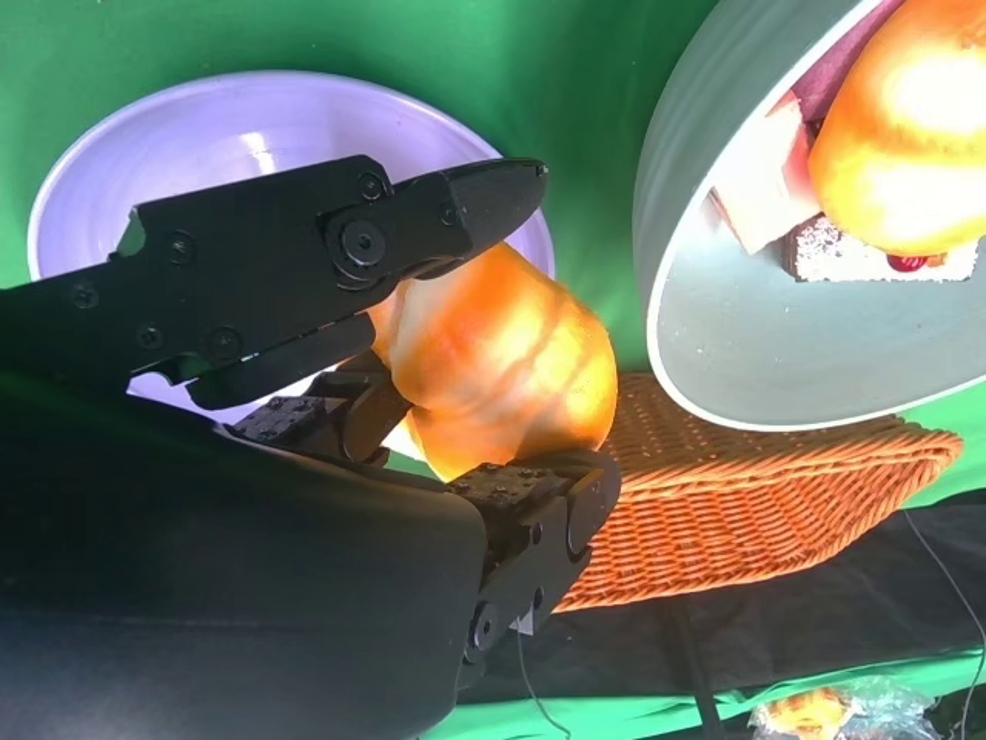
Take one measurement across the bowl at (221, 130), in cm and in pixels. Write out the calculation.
True size ≈ 12.2 cm
Edges: (34, 202), (417, 100)
Size in the image = √((417 − 34)² + (202 − 100)²) = 396 px
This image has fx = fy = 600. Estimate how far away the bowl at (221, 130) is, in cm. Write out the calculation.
Distance = focal length × true size ÷ size in the image = 600 × 12.2 ÷ 396 = 18.5 cm
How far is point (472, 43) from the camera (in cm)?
19.2
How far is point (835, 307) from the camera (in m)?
0.27
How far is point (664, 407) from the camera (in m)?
0.33
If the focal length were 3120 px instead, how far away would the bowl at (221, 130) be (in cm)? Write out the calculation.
Distance = focal length × true size ÷ size in the image = 3120 × 12.2 ÷ 396 = 96.1 cm
